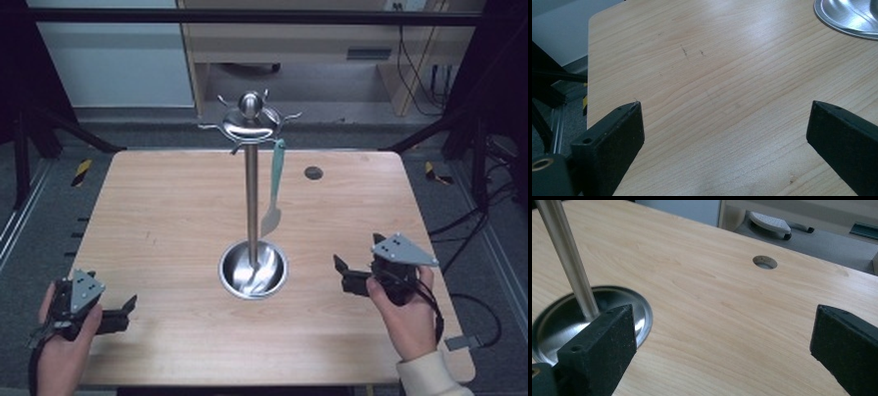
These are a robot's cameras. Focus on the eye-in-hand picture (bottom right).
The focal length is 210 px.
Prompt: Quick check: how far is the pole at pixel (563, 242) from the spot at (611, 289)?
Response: I get 13.1 cm.

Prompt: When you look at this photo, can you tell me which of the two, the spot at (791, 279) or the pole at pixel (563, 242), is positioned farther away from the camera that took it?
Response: I think the spot at (791, 279).

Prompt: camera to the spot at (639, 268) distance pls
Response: 37.8 cm from the camera.

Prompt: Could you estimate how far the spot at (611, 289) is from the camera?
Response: Roughly 32.4 cm from the viewpoint.

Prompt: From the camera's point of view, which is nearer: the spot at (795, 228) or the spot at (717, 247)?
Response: The spot at (717, 247) sits closer.

